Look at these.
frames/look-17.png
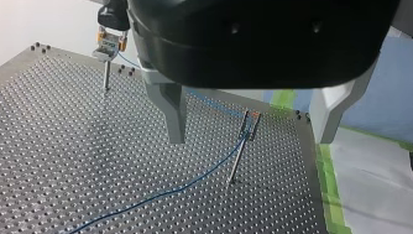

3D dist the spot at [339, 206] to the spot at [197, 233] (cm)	32.9
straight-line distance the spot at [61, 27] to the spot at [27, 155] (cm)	97.1
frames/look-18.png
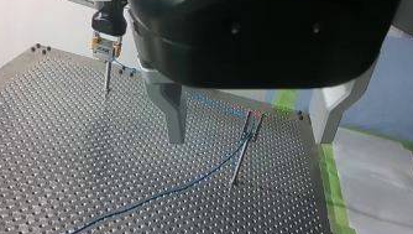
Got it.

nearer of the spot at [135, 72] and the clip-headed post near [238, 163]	clip-headed post near [238, 163]
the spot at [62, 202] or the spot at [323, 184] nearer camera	spot at [62, 202]
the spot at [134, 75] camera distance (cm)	106.0
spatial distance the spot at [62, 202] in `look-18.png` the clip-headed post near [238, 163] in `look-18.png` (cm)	32.1
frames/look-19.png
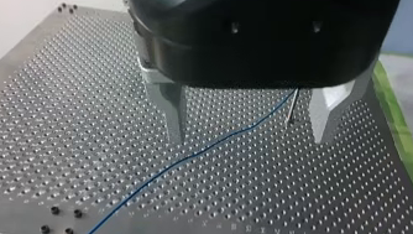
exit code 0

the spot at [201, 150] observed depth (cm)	62.1
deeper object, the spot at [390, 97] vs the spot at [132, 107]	spot at [390, 97]
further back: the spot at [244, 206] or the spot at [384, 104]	spot at [384, 104]
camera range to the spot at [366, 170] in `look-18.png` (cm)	92.4
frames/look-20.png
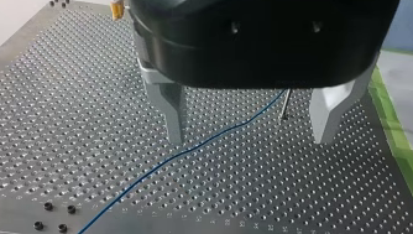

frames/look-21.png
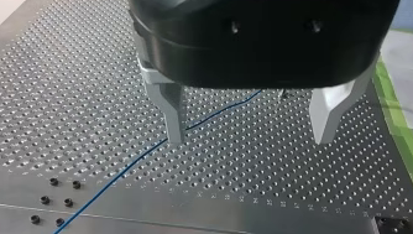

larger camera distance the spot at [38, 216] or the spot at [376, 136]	spot at [376, 136]
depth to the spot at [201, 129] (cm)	62.9
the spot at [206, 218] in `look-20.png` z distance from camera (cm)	51.2
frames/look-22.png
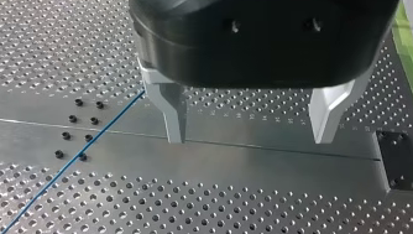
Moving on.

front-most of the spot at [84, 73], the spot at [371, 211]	spot at [371, 211]
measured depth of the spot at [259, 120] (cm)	56.6
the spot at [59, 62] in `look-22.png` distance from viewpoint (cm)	60.8
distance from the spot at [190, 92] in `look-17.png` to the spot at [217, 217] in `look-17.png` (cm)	46.2
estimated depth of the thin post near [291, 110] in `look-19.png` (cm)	69.8
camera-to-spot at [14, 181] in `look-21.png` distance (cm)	51.1
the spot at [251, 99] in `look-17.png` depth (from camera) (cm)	110.9
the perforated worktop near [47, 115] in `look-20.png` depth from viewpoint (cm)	64.6
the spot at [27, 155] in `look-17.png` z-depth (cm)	69.5
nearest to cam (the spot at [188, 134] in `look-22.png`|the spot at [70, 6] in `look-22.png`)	spot at [188, 134] in `look-22.png`
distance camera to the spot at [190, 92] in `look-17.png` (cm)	105.4
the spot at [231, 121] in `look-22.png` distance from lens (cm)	56.0
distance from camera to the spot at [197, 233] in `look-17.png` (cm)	62.7
